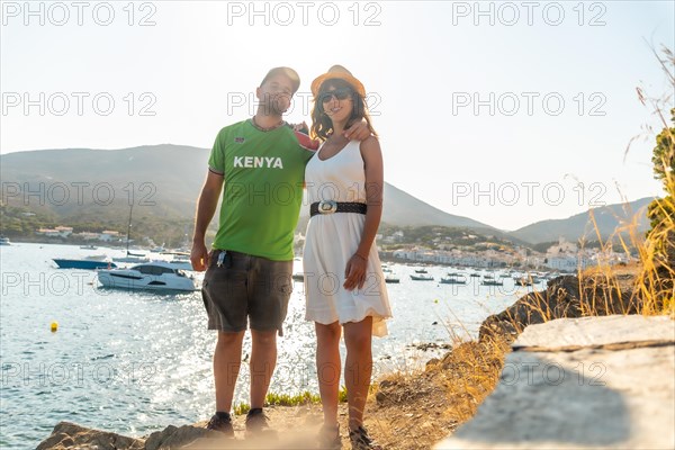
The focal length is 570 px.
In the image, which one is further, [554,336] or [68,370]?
[68,370]

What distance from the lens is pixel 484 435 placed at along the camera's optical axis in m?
1.18

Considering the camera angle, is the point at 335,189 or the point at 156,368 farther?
the point at 156,368

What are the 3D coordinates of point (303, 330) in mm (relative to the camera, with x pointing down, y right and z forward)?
(6862, -2238, 37344)

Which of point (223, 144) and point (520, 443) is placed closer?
point (520, 443)

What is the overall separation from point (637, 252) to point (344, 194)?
1.54 metres

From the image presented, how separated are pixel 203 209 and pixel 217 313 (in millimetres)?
740

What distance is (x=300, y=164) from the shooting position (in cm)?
379

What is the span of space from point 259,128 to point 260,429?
1.96 m

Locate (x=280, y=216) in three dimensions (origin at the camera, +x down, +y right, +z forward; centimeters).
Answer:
(-5, -37, 372)

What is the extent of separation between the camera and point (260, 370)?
3.73 m

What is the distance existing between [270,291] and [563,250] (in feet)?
6.86

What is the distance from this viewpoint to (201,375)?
2080 centimetres

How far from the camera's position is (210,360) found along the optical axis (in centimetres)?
2438

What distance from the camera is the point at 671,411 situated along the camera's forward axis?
3.71ft

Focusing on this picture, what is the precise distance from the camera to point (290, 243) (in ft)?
12.6

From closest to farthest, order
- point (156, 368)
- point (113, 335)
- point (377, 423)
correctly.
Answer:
point (377, 423) < point (156, 368) < point (113, 335)

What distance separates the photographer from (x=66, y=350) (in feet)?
80.6

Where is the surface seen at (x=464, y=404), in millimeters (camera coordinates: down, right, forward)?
(1054, 743, 3361)

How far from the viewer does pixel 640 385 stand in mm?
1270

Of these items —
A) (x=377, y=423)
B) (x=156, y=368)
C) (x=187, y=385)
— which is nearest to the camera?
(x=377, y=423)

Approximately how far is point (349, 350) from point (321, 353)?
0.24m

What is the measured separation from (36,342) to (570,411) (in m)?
28.7
